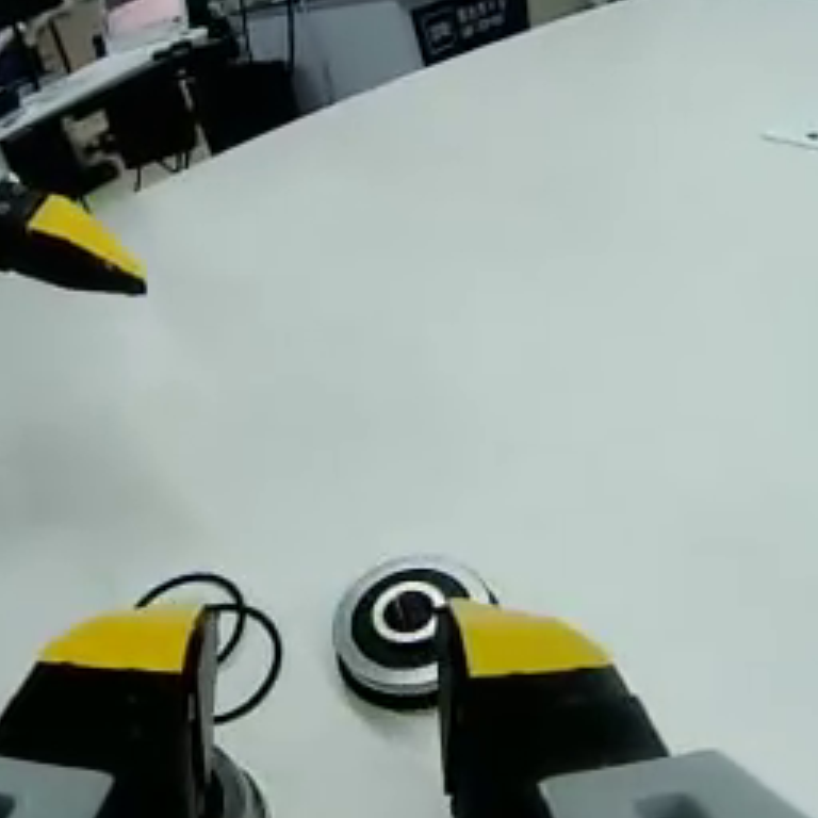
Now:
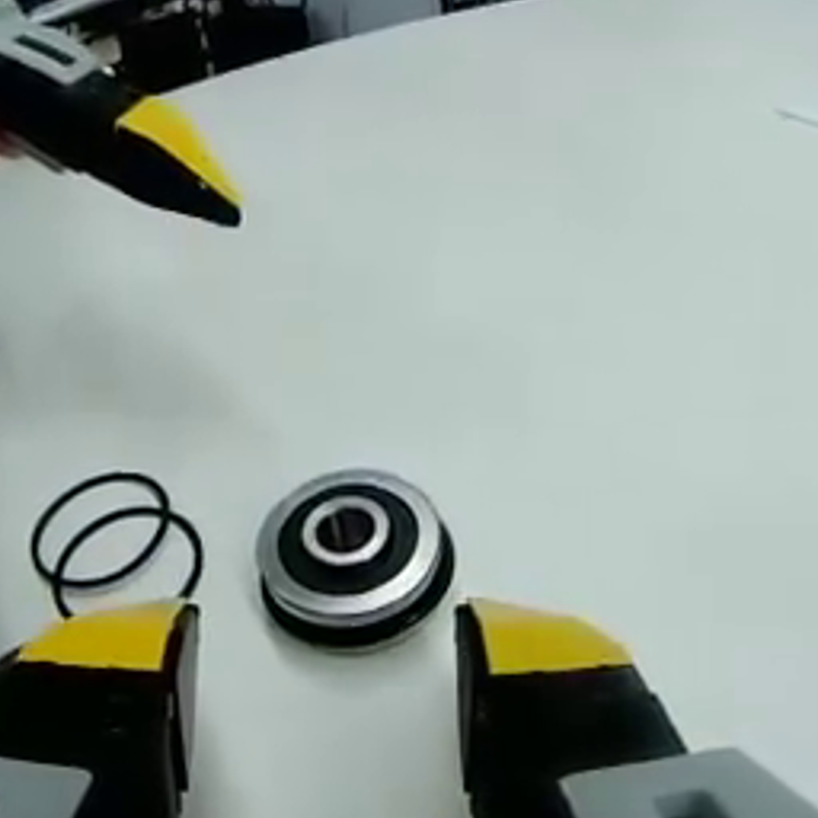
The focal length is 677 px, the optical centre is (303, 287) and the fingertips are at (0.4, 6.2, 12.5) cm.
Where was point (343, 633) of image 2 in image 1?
[410, 699]
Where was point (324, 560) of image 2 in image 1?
[393, 640]
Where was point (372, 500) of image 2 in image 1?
[429, 582]
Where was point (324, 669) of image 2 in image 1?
[394, 730]
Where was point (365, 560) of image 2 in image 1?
[429, 637]
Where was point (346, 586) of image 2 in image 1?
[413, 660]
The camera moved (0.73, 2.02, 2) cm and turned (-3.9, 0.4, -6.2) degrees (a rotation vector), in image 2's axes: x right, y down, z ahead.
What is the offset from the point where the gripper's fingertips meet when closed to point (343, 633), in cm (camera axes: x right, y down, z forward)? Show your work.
Match in image 1: (410, 699)
Lens distortion: too large to triangulate
Depth ~ 13.1 cm
Right of the camera ~ 0.8 cm
Down from the camera ~ 7.4 cm
From the fingertips = (right, down, depth) - fingertips = (0.8, 7.4, 13.1) - (0.4, 6.2, 12.5) = (0.4, 1.2, 0.6) cm
Would the fingertips close on that exact spot? maybe
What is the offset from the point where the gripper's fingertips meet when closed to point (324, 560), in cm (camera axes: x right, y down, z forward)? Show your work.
Match in image 1: (393, 640)
Lens distortion: too large to triangulate
Depth ~ 13.6 cm
Right of the camera ~ 0.4 cm
Down from the camera ~ 5.8 cm
From the fingertips = (right, down, depth) - fingertips = (0.4, 5.8, 13.6) - (0.4, 6.2, 12.5) = (0.0, -0.4, 1.1) cm
Would the fingertips close on that exact spot? maybe
